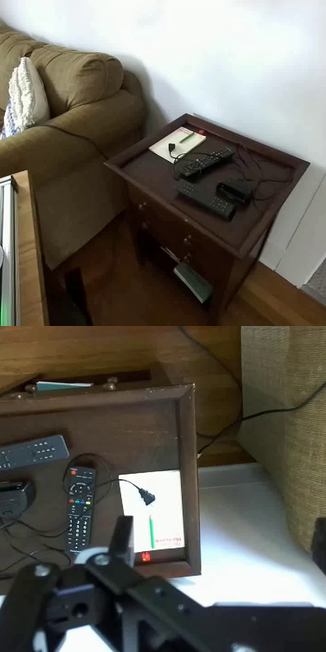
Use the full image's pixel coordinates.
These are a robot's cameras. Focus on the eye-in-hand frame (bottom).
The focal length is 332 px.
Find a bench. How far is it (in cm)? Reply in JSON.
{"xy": [134, 435], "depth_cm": 63.4}
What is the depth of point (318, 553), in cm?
15.5
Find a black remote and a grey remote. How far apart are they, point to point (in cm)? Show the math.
Black remote: pixel (80, 506), depth ~ 67.0 cm
Grey remote: pixel (23, 453), depth ~ 61.8 cm
Gap in the image plane ~ 13.8 cm
Depth gap = 67.0 - 61.8 = 5.2 cm
Total distance = sqrt(gap in the image plane**2 + depth gap**2) = sqrt(13.8**2 + 5.2**2) = 14.7 cm
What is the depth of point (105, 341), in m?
1.173
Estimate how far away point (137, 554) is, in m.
0.751
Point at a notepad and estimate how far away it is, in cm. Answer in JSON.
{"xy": [161, 511], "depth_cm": 70.3}
